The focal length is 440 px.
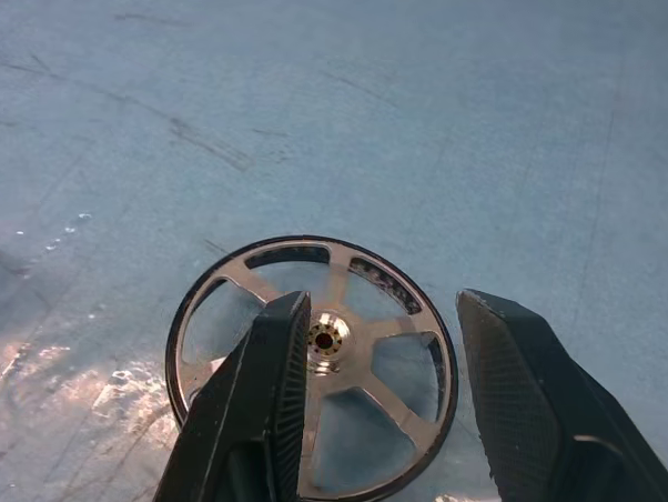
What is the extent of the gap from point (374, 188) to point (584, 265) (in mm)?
88

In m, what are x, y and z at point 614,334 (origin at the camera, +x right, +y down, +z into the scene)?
(0.101, 0.030, 0.157)

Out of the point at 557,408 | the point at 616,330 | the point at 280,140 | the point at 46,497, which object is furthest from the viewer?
the point at 280,140

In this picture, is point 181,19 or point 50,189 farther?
point 181,19

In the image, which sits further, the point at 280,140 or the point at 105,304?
the point at 280,140

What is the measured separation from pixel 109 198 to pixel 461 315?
0.152m

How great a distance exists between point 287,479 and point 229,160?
0.151 m

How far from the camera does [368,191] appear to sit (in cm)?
18.7

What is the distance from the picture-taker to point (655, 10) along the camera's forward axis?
25.2 cm

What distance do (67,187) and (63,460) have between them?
11.0 cm

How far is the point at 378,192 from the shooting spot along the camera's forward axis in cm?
18.6

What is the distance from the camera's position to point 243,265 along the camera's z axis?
134mm

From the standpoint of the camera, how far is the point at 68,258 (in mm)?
167

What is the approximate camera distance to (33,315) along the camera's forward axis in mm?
154

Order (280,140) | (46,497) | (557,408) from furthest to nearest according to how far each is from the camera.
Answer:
(280,140) > (46,497) > (557,408)

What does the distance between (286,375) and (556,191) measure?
164 millimetres

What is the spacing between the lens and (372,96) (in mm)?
215

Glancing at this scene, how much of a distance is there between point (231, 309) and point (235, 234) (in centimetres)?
3.3

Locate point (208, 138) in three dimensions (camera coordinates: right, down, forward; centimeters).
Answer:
(-5.7, -5.1, 20.0)

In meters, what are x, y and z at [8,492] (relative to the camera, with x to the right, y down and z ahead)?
(-0.095, 0.071, 0.126)

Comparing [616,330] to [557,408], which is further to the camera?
[616,330]

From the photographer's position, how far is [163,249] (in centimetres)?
17.2

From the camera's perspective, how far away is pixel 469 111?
0.211m
